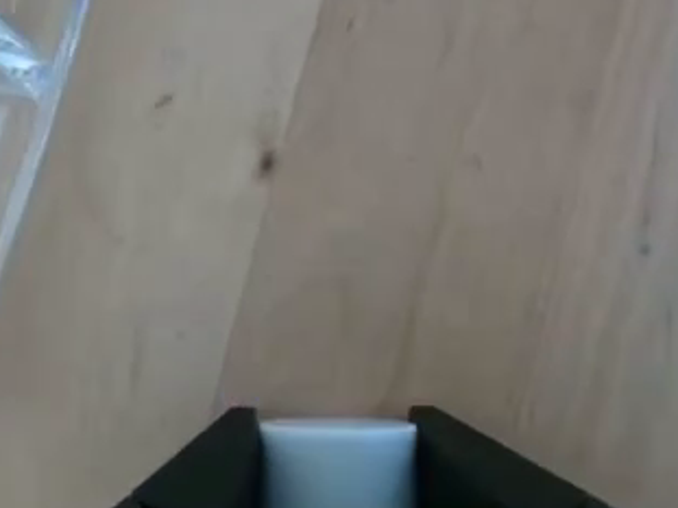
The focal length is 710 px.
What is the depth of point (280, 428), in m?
0.09
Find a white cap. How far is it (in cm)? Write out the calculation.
Pixel: (339, 461)
Endpoints: (264, 503), (413, 503)
Size in pixels = 413 - 264 = 149 px
Physical size ≈ 1.9 cm
Depth = focal length · physical size / size in pixels = 710 · 1.9 / 149 = 9.1 cm
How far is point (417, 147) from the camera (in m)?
0.11
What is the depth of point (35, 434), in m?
0.11
